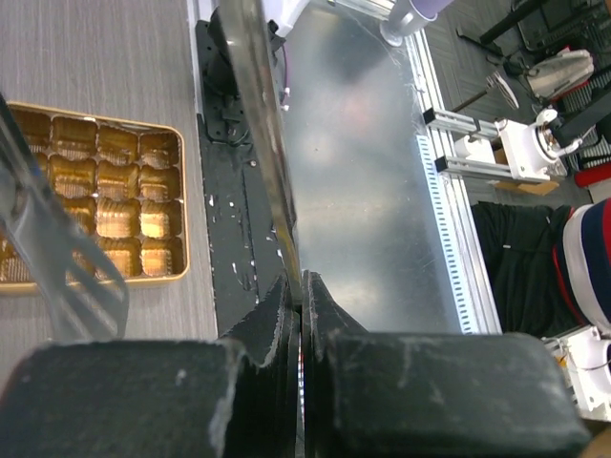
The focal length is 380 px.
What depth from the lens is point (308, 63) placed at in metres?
0.677

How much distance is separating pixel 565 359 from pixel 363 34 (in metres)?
0.863

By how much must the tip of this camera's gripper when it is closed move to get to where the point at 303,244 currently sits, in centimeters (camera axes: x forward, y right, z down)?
(41.3, -0.2, 0.2)

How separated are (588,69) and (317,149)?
378.9 centimetres

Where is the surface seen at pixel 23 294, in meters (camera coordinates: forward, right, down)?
(0.360, -0.275, 0.062)

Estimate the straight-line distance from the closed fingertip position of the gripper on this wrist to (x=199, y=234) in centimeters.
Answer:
36.0

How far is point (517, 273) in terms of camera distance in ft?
3.477

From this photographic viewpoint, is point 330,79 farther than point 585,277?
No

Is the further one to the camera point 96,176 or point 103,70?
point 103,70

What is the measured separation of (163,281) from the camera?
396 millimetres

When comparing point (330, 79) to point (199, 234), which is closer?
point (199, 234)

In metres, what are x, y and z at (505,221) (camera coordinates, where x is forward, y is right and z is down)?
(1.066, 0.570, -0.026)

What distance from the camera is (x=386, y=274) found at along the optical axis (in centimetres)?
63.5

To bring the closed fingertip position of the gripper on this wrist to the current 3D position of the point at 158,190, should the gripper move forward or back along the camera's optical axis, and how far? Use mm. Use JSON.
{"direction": "forward", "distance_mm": 296}

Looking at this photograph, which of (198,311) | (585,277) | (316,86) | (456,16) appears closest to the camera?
(198,311)

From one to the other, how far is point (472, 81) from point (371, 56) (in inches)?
100.86

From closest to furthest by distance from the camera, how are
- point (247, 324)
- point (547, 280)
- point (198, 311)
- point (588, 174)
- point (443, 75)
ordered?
point (247, 324) < point (198, 311) < point (547, 280) < point (443, 75) < point (588, 174)

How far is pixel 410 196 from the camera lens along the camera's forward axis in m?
0.724

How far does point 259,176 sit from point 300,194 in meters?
0.072

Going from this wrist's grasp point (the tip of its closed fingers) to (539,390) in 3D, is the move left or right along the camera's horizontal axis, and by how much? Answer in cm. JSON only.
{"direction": "right", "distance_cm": 2.3}

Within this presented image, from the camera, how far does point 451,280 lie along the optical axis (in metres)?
0.722

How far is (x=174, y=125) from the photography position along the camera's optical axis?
19.87 inches

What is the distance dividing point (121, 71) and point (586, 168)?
406.8 centimetres

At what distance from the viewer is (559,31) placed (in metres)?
3.571

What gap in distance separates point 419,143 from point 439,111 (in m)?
0.100

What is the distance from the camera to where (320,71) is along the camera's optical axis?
687mm

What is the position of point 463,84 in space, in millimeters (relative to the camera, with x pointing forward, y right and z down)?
(2825, 1193, -1114)
